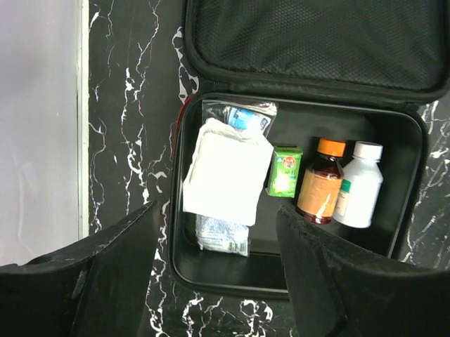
(1) What forward advance puts the fingertips level with the orange cap near (328, 147)?
Solution: Around 6 inches.
(2) Operator check: the small green box near (286, 158) left or right of TCP?
Solution: Right.
(3) On which side, left or right, of the fingers is the orange cap near (328, 147)?
Solution: Right.
(4) which way to nudge the arm for the white bottle near (363, 178), left or right
Solution: Right.
(5) The small green box near (286, 158): how far in front of the fingers, along the direction the hand points?
Solution: Around 6 inches.
(6) How far should I advance the hand so its fingertips are level with the white bottle near (363, 178)?
Solution: Around 5 inches.
